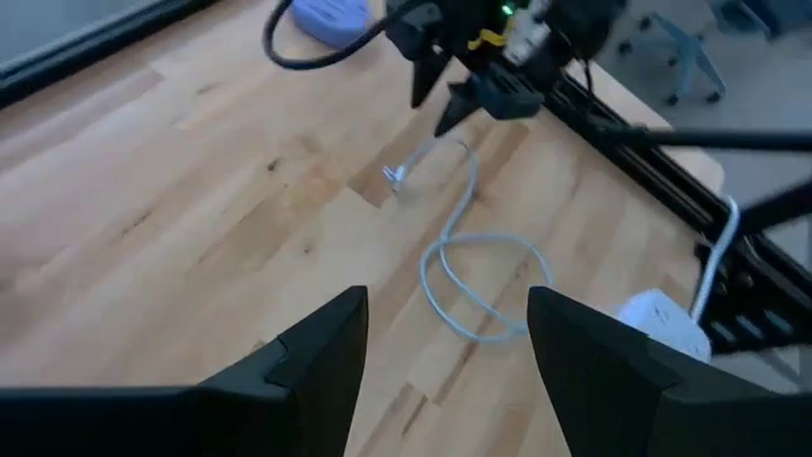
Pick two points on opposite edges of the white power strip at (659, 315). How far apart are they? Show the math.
Physical size ≈ 10.5 cm
Edge pixels: (630, 299), (709, 344)
Size in pixels = √((709 − 630)² + (344 − 299)²) = 91 px
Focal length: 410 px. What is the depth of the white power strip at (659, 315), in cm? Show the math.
Distance from the camera = focal length × physical size ÷ size in pixels = 410 × 10.5 ÷ 91 = 47.3 cm
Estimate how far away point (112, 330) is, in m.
0.34
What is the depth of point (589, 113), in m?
0.61
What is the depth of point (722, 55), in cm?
252.3
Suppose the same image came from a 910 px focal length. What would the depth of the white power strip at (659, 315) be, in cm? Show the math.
Distance from the camera = focal length × physical size ÷ size in pixels = 910 × 10.5 ÷ 91 = 105.0 cm
